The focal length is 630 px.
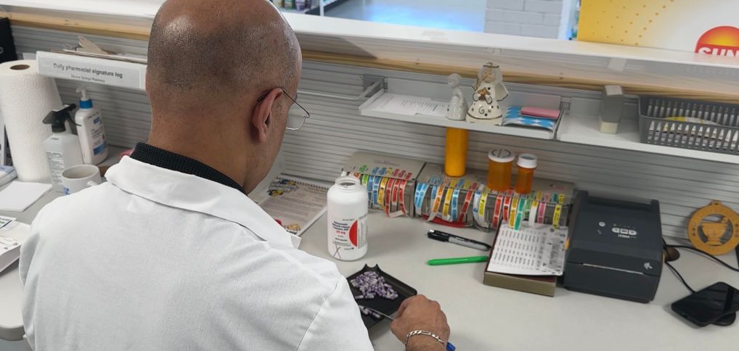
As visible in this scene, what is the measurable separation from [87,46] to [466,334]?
1.39 meters

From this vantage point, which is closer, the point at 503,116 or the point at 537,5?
the point at 503,116

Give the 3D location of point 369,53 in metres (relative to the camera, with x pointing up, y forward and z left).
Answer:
(0.33, 1.67, 0.00)

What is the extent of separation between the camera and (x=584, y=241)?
1.40 metres

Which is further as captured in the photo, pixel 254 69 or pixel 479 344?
pixel 479 344

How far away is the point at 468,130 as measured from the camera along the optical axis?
169 cm

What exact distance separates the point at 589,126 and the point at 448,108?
1.11 feet

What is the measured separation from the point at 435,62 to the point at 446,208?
383 mm

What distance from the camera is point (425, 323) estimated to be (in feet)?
4.00

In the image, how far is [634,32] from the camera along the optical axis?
4.59ft

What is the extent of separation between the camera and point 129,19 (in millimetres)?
1766

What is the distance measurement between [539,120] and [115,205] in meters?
1.01

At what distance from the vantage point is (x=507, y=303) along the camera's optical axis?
139cm

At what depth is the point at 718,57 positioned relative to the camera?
1327 mm

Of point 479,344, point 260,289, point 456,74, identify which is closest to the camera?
point 260,289

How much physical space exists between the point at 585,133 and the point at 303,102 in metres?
0.80

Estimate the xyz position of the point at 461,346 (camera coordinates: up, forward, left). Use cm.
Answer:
(-34, 126, -18)

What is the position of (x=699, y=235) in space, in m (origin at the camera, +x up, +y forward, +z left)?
(-0.15, 1.59, -0.83)

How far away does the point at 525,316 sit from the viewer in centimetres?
135

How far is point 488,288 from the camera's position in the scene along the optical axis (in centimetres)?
144

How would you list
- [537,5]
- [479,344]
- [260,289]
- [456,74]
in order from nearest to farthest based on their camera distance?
1. [260,289]
2. [479,344]
3. [456,74]
4. [537,5]

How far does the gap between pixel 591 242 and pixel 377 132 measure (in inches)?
26.6

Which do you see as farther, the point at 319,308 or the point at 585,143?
the point at 585,143
